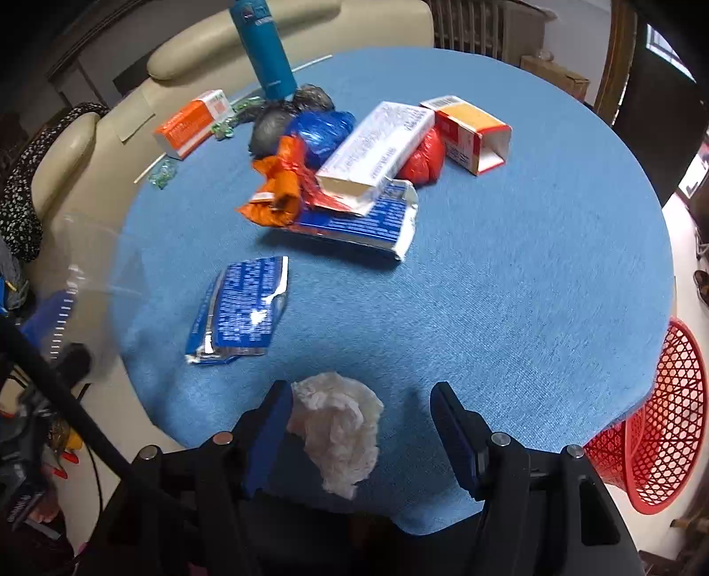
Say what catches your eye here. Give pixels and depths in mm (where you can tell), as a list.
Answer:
- crumpled white tissue (338,431)
- white carton (376,146): 157 mm
- red mesh basket (664,421)
- blue foil wrapper (241,305): 171 mm

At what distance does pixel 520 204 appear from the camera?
0.192 metres

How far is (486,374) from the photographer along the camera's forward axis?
148 millimetres

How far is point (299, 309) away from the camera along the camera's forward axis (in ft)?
0.606

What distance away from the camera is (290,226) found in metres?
0.171

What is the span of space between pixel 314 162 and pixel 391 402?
0.174 meters

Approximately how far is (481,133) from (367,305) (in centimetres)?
16.9

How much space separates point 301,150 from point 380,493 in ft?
0.753

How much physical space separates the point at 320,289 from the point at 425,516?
16.3 cm

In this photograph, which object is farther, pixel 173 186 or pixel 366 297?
pixel 173 186

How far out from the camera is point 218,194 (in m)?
0.258

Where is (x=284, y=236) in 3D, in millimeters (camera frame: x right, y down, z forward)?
(-61, -63, 212)

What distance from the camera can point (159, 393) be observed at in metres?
0.175

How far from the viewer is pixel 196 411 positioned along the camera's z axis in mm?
165

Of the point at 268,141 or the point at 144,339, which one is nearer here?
the point at 144,339

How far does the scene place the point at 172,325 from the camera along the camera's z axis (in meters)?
0.198

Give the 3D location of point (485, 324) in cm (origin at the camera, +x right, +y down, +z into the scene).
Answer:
(8.0, 0.7, 15.9)

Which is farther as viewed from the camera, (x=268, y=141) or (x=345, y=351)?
(x=268, y=141)
